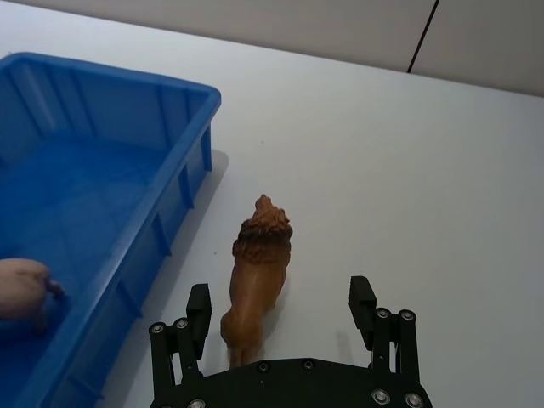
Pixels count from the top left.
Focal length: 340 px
Give me the direct distance from pixel (388, 118) to the brown doll at (257, 276). Give it in centimeters. Return JSON. Answer: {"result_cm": 29.4}
What's the depth to pixel (282, 19) in centimeters? Return JSON. Answer: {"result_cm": 46.5}
how far is it pixel (397, 228) to pixel (358, 192)
Give it in centimeters. Return JSON. Answer: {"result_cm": 4.9}
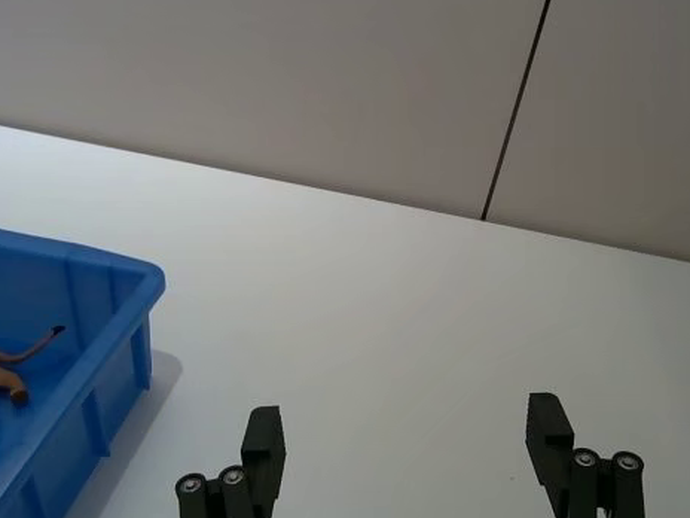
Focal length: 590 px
Give me the direct distance from the box at (49, 256) to pixel (497, 162). Give it in centimeters. Return JSON. Answer: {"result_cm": 37.3}
What's the depth to the box at (49, 256) in centimeters? Return JSON. Answer: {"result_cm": 31.7}
how far is it pixel (365, 39) to pixel (402, 203)
Give it in centimeters. Return JSON. Answer: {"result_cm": 15.5}
